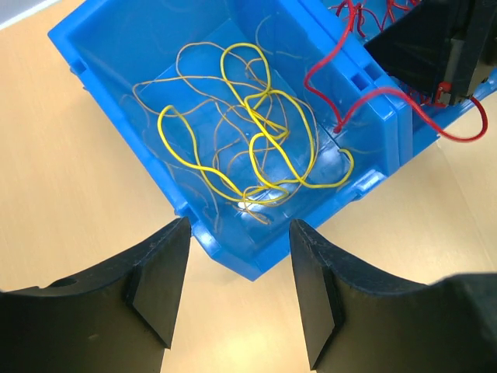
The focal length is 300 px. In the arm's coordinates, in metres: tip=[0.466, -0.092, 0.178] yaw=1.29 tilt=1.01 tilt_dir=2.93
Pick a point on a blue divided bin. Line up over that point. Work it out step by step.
Blue divided bin: pixel (118, 44)
Spot straight below the gripper: (263, 225)
Offset right in the image: about -0.111 m
Offset up in the image: about 0.149 m
Image right, in the arm's axes = (cos(yaw), sin(yaw)) = (cos(1.29), sin(1.29)) = (0.277, 0.961)
Image up, in the arm's axes = (-sin(yaw), cos(yaw)) = (-0.961, 0.277)
Move = offset right * image right + offset up * image up = -0.111 * (0.277, 0.961) + 0.149 * (-0.961, 0.277) = (-0.174, -0.065) m
Target = tip + move = (0.466, -0.092) + (-0.174, -0.065) = (0.292, -0.157) m
Distance to move = sqrt((-0.174)^2 + (-0.065)^2) = 0.186 m
Already lined up (within 0.02 m)? 0.186 >= 0.02, so no
